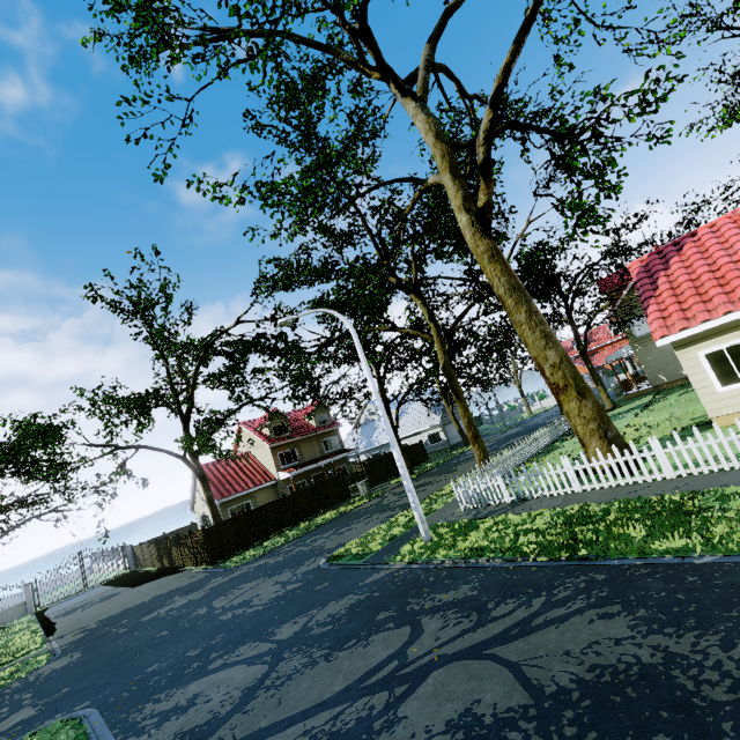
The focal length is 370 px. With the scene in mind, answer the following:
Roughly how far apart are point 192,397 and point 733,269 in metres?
29.4

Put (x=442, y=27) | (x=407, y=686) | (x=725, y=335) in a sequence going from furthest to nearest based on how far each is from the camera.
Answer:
(x=442, y=27) → (x=725, y=335) → (x=407, y=686)

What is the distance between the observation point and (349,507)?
25.1 m

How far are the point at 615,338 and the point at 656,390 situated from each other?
38.9 metres

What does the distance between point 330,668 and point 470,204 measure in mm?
14262

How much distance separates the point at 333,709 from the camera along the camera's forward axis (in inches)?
217

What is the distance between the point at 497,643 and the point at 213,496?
2498 cm

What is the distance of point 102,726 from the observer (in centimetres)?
749

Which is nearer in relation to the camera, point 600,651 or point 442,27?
point 600,651

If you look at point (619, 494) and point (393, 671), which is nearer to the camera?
point (393, 671)

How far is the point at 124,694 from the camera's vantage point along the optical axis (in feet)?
28.4

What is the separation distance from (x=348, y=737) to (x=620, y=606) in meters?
4.26

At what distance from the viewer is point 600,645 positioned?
4867mm

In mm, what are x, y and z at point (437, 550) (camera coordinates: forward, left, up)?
(10484, -1917, -5128)

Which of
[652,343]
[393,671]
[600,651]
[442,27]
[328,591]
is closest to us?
[600,651]

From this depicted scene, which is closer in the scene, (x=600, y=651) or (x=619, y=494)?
(x=600, y=651)

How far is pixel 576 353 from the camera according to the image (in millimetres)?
64500

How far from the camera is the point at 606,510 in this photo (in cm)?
891

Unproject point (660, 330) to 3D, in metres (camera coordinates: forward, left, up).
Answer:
(12.37, -9.72, 1.33)

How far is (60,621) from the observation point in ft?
72.1

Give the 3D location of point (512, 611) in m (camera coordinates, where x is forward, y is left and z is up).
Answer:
(6.37, -2.46, -4.15)

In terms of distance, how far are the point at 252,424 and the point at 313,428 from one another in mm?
5811

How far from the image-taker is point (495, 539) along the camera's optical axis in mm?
9789
